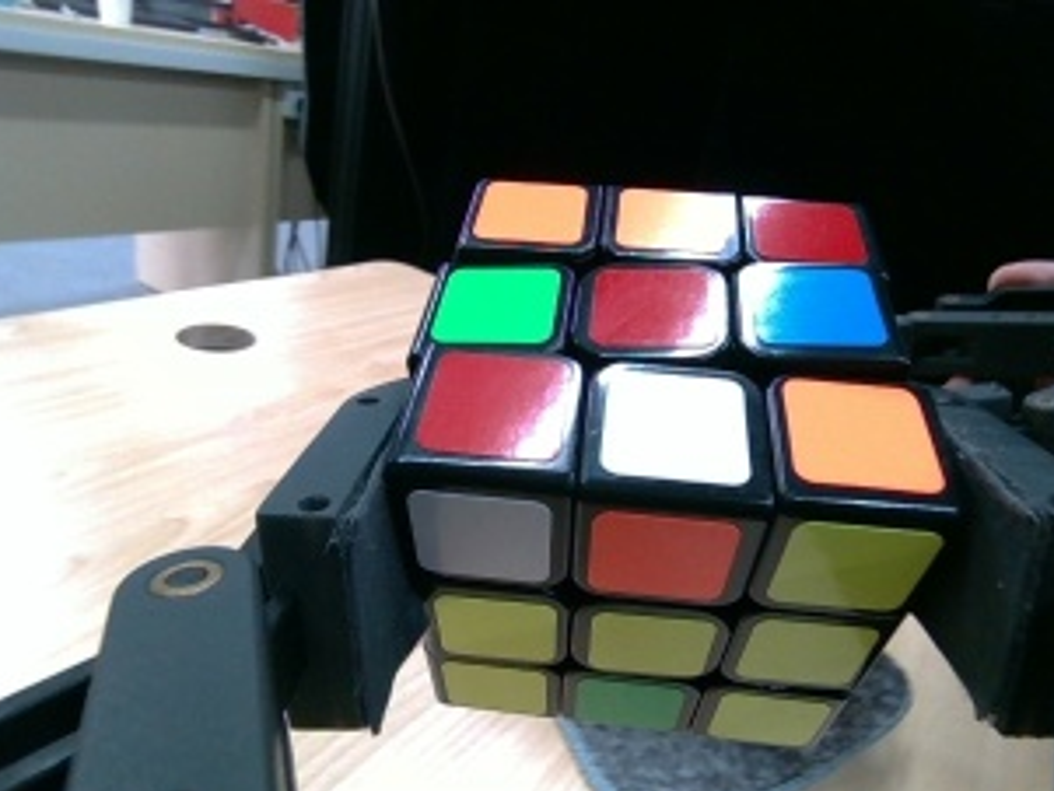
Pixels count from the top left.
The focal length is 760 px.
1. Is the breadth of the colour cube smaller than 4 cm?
No
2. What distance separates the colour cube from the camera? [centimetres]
8.0 cm
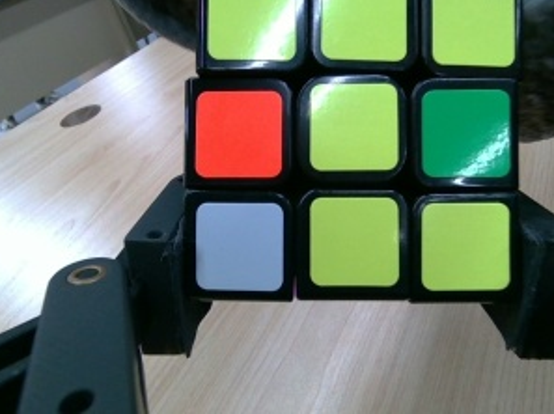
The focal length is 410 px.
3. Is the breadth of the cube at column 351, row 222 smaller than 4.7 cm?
Yes
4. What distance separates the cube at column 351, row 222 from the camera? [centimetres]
7.6 cm
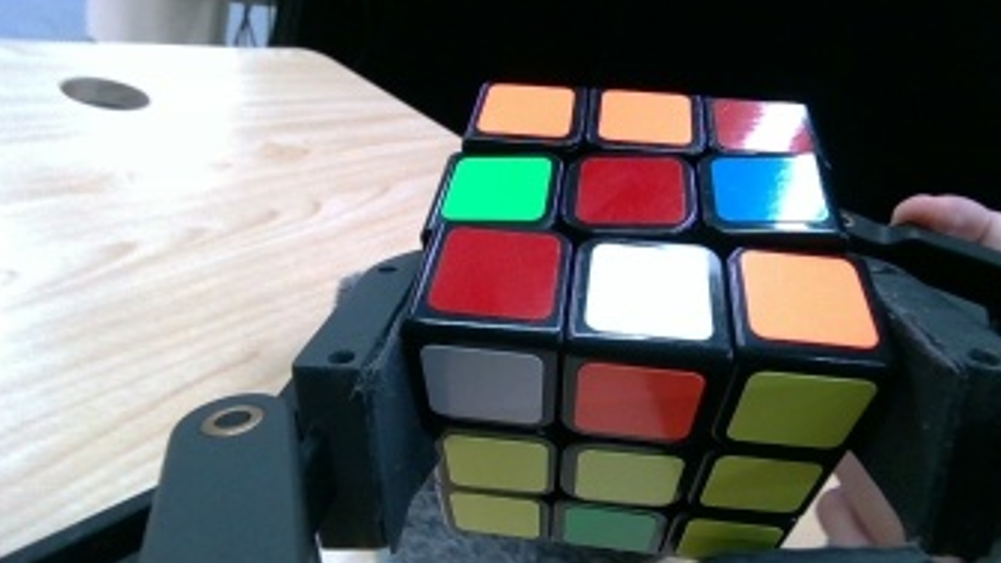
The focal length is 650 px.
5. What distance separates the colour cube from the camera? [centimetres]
8.0 cm
